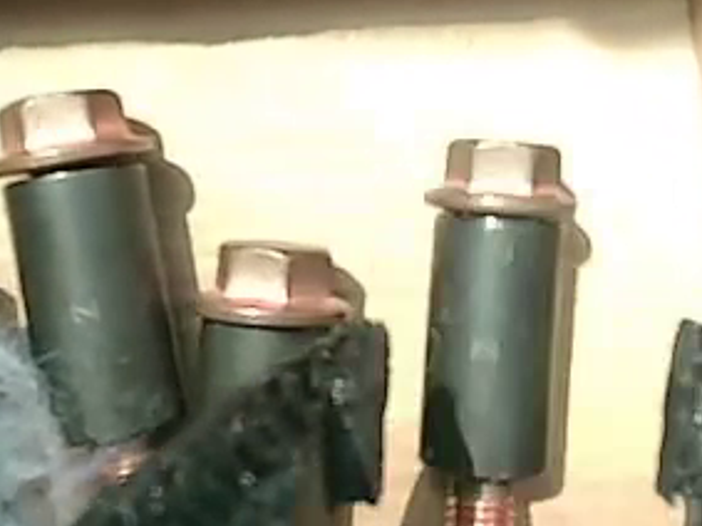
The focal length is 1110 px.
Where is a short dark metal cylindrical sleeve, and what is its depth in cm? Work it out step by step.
Position in the image: (494, 261)
Opposite edges: (482, 477), (498, 217)
Apparent size = √((498 - 482)² + (477 - 217)²) = 260 px
True size ≈ 3.4 cm
Depth = focal length · true size / apparent size = 1110 · 3.4 / 260 = 14.5 cm
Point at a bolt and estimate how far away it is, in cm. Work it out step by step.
Position in the image: (507, 199)
Opposite edges: (422, 417), (548, 430)
Apparent size = √((548 - 422)² + (430 - 417)²) = 127 px
True size ≈ 1.7 cm
Depth = focal length · true size / apparent size = 1110 · 1.7 / 127 = 14.9 cm
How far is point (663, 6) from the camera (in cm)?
17.1
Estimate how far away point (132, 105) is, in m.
0.161
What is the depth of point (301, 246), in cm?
14.7
